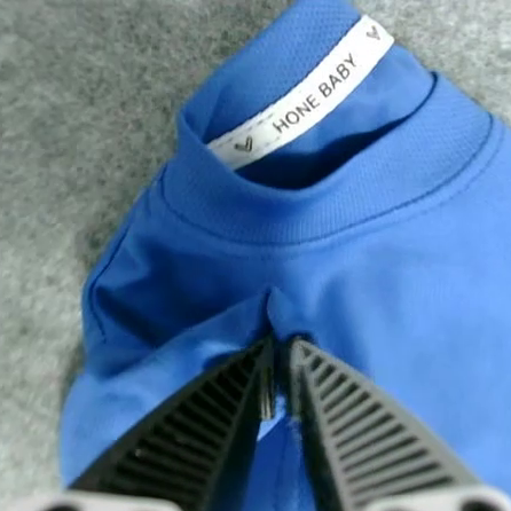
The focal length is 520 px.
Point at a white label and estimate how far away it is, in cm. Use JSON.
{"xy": [300, 96], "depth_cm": 13.9}
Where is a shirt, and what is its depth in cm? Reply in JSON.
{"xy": [392, 264], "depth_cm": 15.2}
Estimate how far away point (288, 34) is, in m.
0.134
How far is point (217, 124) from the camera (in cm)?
13.9
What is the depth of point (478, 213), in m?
0.154
